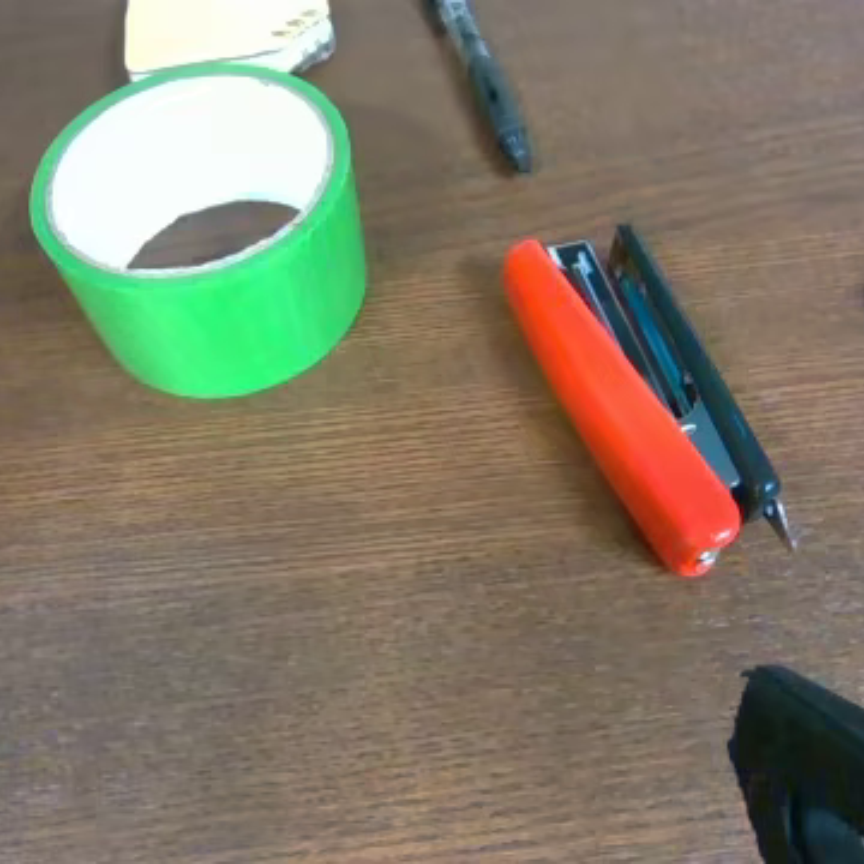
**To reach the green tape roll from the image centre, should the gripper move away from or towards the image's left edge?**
towards

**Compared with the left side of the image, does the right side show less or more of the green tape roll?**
less

